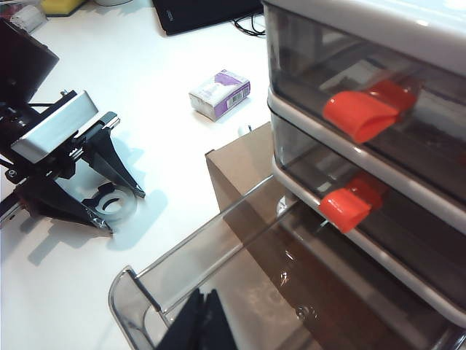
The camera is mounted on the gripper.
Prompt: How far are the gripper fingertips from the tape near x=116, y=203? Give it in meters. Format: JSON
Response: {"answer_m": 0.306}

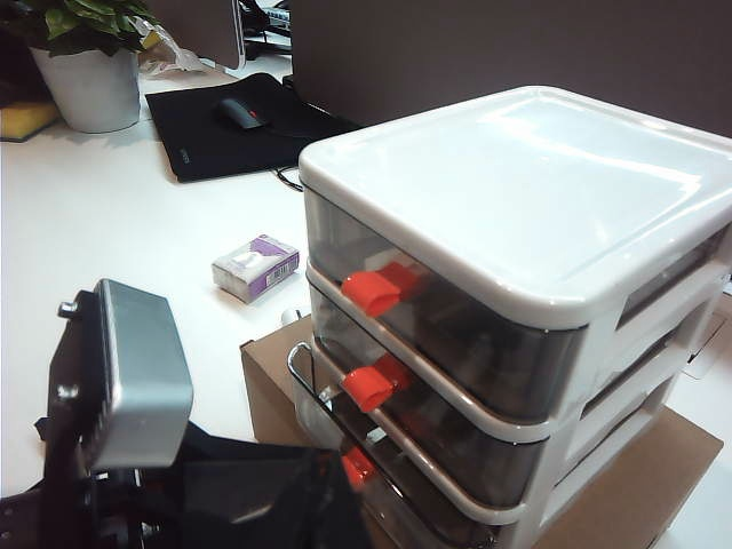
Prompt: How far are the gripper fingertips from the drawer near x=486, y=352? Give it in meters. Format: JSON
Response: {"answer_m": 0.084}

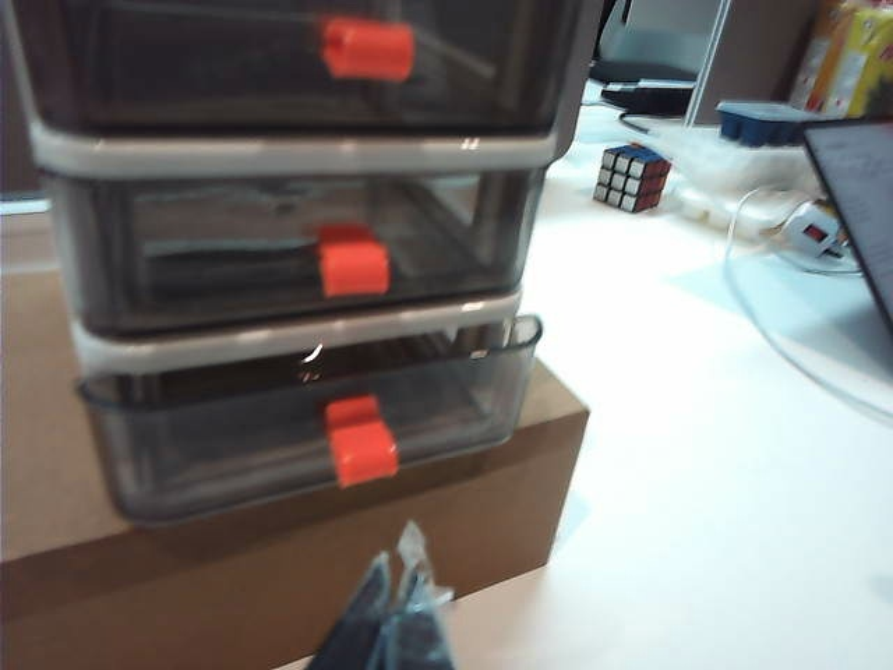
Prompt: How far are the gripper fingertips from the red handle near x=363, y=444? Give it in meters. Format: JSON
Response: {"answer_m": 0.090}

